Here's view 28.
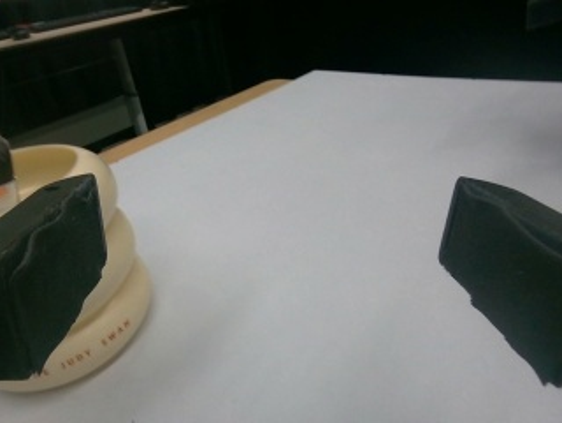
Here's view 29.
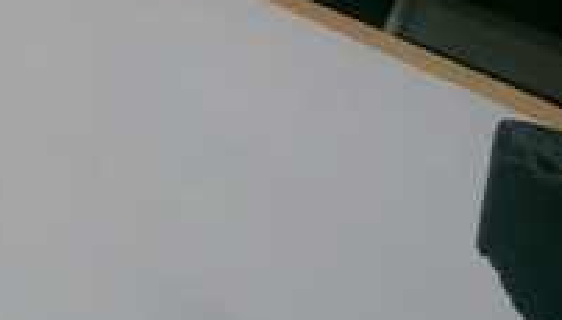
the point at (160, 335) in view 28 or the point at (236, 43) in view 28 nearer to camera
the point at (160, 335) in view 28
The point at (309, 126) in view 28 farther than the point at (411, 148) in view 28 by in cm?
roughly 7.7 centimetres
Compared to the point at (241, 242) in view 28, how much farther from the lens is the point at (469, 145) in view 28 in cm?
roughly 10.1 centimetres
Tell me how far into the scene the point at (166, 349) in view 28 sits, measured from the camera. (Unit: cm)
roughly 20.0 centimetres
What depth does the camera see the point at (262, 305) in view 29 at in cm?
roughly 21.0 centimetres
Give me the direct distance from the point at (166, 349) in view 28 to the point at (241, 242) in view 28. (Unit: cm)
roughly 9.8 centimetres
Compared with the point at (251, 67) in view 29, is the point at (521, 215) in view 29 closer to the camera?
yes
